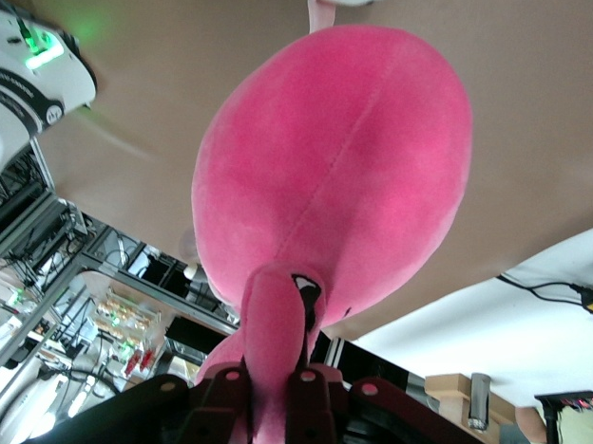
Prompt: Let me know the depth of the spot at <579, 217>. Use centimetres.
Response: Approx. 61.6 cm

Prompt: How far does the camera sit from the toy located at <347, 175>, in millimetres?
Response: Approx. 171 mm

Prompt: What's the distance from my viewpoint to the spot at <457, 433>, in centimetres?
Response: Approx. 9.2 cm

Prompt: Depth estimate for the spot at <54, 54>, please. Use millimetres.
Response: Approx. 683 mm

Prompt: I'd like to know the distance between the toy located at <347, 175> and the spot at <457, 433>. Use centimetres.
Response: Approx. 11.0 cm

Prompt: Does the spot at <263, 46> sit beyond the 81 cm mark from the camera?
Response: No

